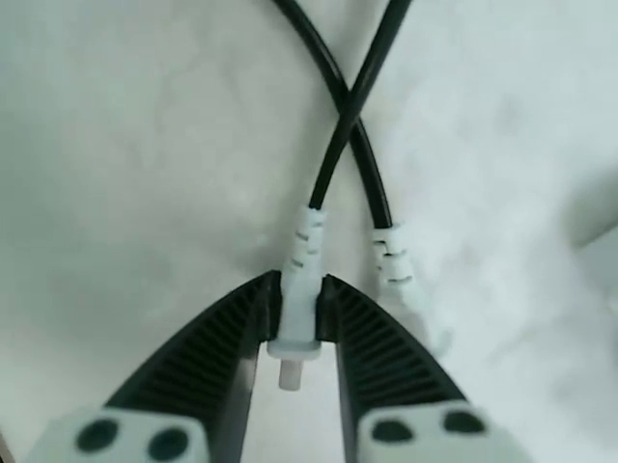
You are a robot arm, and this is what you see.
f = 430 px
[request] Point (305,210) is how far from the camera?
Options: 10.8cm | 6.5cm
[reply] 10.8cm
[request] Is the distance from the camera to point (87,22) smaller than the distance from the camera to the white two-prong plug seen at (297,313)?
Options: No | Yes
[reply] Yes
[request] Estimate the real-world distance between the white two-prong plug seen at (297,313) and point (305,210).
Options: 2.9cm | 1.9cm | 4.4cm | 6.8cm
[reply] 2.9cm
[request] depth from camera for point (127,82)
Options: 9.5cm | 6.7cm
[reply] 9.5cm
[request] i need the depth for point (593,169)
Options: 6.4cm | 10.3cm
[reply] 10.3cm
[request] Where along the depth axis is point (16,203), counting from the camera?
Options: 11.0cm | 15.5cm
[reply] 11.0cm
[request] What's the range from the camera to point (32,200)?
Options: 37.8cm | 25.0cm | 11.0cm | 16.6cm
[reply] 11.0cm
